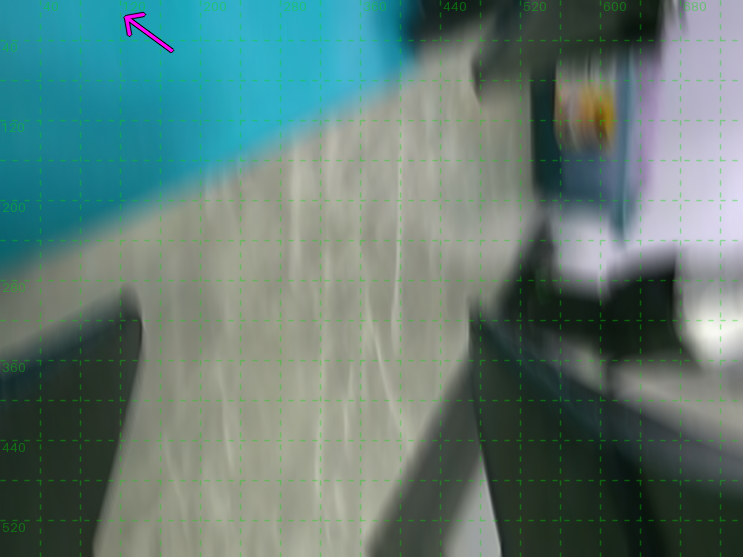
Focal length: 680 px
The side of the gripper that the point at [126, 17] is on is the left.
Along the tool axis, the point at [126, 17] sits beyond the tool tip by 8.4 centimeters.
